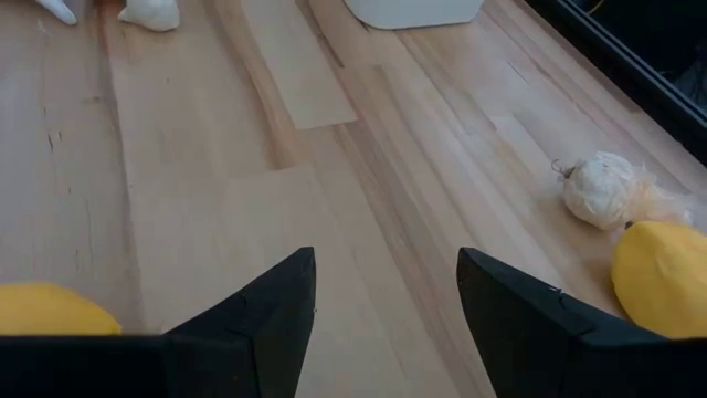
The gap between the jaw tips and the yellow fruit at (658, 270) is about 5.6 inches.
